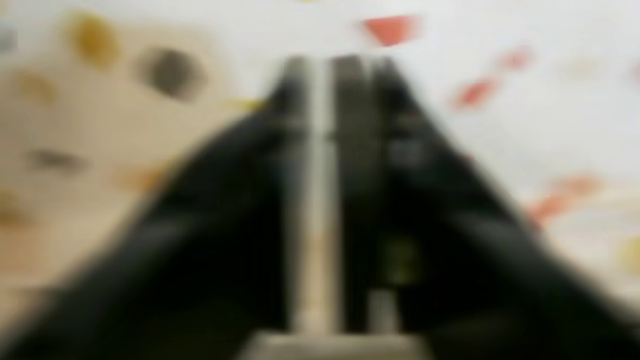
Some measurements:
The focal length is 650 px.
Guess how far point (x=2, y=214) is from the lens. A rough figure will do.
Answer:
Maybe 18 centimeters.
Report the depth value at point (x=51, y=70). A rough figure will do.
Answer:
Looks like 17 centimeters.
For this image, determine the depth of point (x=533, y=208). A rough figure will do.
Answer:
Its depth is about 17 centimeters.
Not the pixel distance, the real one: how far is point (x=145, y=93) from point (x=509, y=170)? A rough figure will do.
Answer:
It's about 10 centimeters.
What's the distance from my viewpoint to point (x=469, y=86)? A rough figure will do.
Answer:
It's about 16 centimeters away.
I want to know how far point (x=509, y=170) is from the camera. A rough figure will do.
Answer:
That's 17 centimeters.
